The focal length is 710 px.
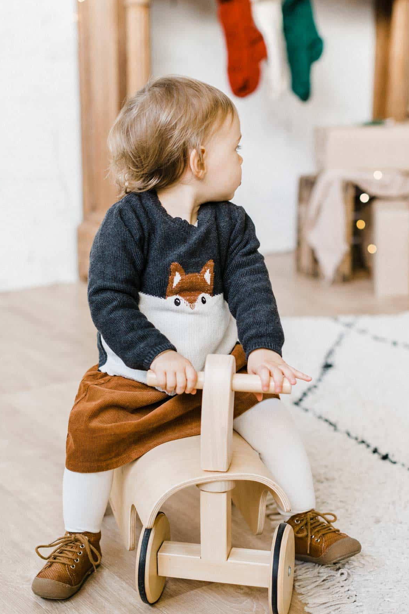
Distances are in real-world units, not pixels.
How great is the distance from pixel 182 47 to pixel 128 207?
5.92 ft

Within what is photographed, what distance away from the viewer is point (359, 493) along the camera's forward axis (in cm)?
106

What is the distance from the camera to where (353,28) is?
9.46ft

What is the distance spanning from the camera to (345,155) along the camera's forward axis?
2.42m

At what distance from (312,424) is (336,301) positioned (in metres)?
0.93

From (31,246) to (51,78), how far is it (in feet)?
1.76

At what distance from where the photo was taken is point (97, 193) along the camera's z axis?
231 cm

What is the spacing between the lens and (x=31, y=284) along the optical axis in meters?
2.37

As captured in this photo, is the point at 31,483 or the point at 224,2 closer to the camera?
the point at 31,483

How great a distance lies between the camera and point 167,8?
8.02 ft

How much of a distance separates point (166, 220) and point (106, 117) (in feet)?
4.69

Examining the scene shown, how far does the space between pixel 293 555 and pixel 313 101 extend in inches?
92.4

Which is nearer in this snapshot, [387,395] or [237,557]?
[237,557]

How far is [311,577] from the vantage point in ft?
2.88

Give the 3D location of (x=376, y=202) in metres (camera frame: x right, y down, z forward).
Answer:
(0.54, -0.33, 2.24)

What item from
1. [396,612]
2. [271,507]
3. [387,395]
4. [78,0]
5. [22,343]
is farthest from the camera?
[78,0]

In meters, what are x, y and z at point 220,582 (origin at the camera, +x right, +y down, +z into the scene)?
(0.02, 0.31, 0.81)

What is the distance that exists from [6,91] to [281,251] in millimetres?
1256

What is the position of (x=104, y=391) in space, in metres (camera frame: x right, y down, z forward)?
(-0.12, 0.10, 0.87)

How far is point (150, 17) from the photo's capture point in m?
2.38

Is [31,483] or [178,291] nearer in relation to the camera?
[178,291]

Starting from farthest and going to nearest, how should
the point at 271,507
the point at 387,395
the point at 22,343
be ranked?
the point at 22,343 > the point at 387,395 > the point at 271,507

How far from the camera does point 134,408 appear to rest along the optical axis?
864 mm
